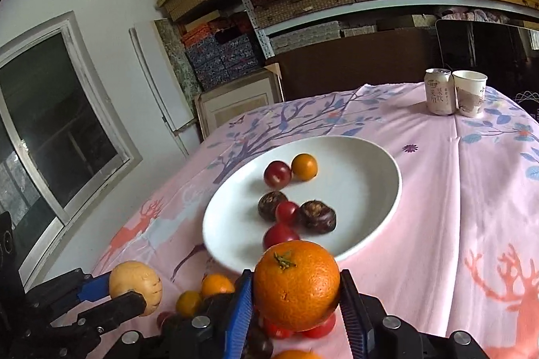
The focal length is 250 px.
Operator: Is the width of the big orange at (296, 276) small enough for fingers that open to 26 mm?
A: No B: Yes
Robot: A
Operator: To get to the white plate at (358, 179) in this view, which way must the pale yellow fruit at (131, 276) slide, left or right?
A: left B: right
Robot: B
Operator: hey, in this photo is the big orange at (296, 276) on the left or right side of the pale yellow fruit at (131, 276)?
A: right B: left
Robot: A
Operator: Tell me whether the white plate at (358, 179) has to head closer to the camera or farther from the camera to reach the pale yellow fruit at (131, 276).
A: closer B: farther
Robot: A
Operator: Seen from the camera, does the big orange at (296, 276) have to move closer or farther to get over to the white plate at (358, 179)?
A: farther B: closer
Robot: A
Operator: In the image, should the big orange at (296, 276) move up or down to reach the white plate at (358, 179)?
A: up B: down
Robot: A
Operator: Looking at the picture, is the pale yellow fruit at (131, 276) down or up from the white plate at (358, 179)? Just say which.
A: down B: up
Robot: A
